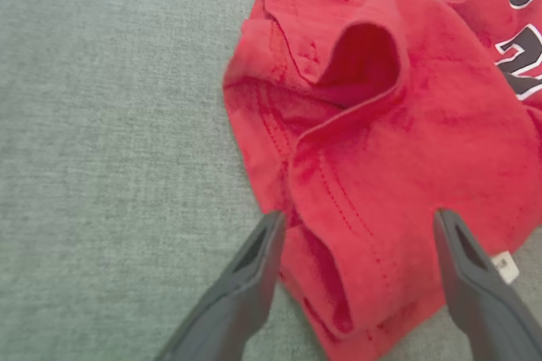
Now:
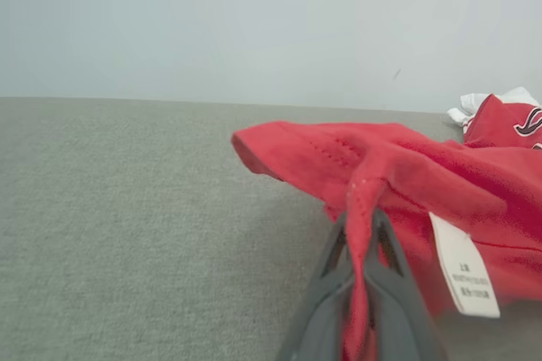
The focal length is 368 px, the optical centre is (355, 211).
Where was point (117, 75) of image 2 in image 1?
out of view
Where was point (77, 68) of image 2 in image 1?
out of view
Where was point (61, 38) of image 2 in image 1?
out of view
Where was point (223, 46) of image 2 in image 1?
out of view
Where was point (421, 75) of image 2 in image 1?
out of view
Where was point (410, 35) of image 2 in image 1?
out of view
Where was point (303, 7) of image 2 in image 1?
out of view
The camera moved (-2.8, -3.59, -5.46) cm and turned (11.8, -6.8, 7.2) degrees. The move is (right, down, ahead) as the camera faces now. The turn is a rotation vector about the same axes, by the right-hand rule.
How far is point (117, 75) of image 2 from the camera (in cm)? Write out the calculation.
Match in image 1: out of view, so can't triangulate
Depth ≈ 49.7 cm
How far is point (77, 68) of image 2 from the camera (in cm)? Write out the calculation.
Match in image 1: out of view, so can't triangulate
Depth ≈ 48.0 cm
